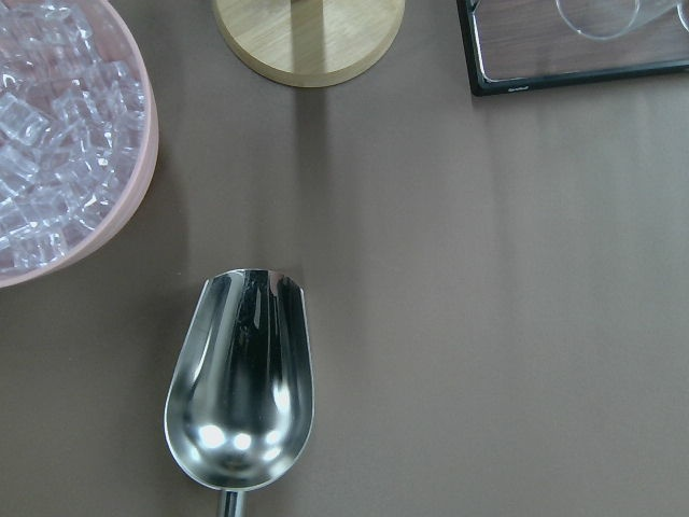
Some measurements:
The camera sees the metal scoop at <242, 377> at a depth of 33.5 cm.
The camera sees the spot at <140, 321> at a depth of 36.6 cm.
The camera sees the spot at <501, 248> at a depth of 38.2 cm.
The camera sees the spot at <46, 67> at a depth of 33.1 cm.
